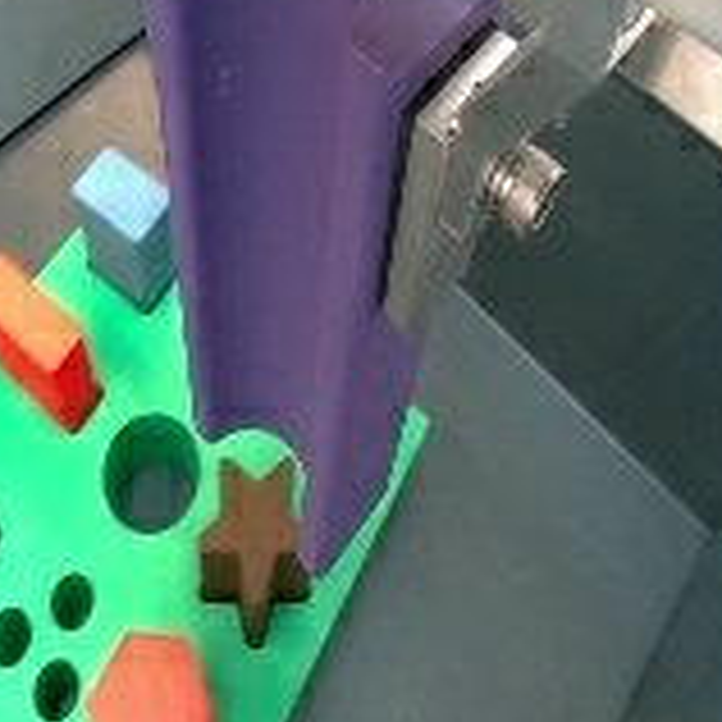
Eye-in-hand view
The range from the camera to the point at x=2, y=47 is 19 inches.
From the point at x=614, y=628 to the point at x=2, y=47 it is 20 inches.
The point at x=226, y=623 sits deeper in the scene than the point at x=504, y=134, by 9 inches.
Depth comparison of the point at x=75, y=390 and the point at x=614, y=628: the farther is the point at x=614, y=628.
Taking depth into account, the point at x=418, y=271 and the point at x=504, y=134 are 1 inch apart.
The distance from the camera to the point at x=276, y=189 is 7 inches.
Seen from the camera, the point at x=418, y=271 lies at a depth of 5 inches.
